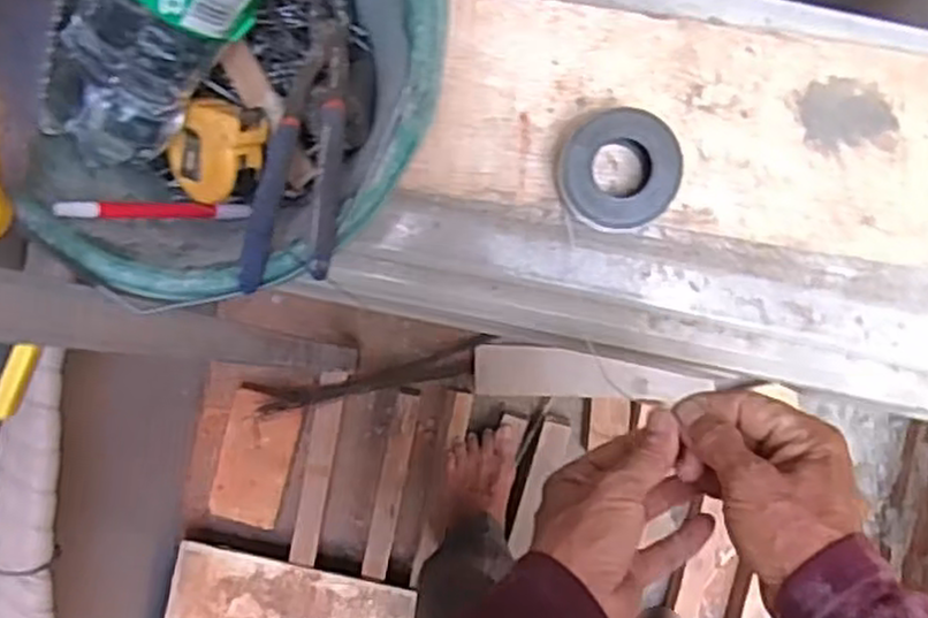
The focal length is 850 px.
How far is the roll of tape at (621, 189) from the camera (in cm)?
61.8
